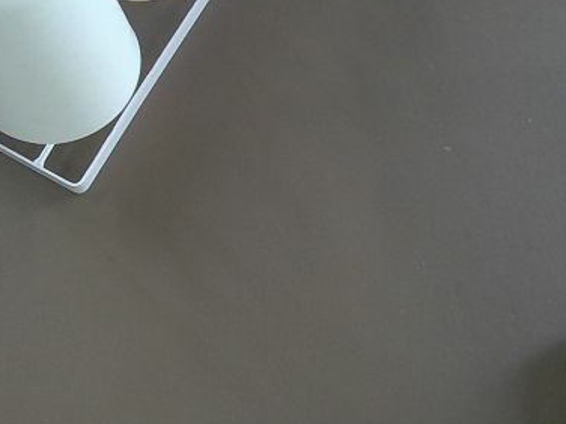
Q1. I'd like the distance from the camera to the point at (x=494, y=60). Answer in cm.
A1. 42.0 centimetres.

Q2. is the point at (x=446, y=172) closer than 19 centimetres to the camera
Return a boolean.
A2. false

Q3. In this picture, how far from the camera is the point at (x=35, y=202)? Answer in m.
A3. Its depth is about 0.375 metres.

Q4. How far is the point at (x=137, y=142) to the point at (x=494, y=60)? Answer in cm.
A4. 21.3 centimetres

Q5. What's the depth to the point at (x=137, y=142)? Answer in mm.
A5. The camera is 389 millimetres from the point at (x=137, y=142).

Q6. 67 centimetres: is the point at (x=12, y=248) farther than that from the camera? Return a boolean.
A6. false

